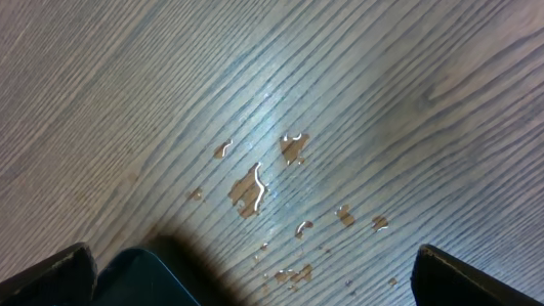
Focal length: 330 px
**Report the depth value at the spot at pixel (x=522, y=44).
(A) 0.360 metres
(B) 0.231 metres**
B

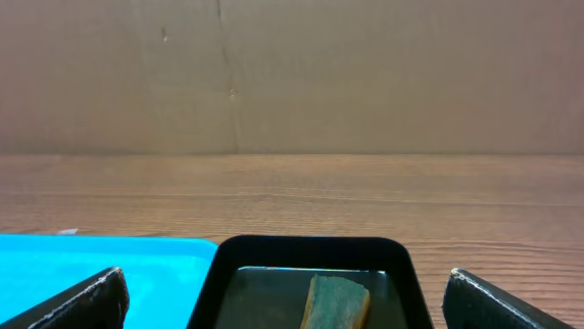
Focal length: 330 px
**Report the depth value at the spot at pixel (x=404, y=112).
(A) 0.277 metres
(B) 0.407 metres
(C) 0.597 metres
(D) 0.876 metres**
C

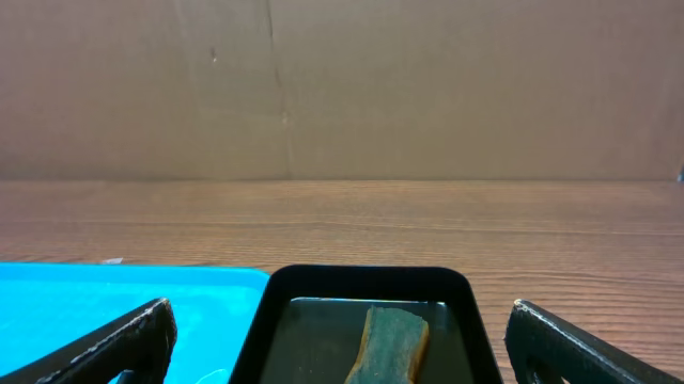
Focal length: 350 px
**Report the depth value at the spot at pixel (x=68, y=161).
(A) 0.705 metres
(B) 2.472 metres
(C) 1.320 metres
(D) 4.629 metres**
A

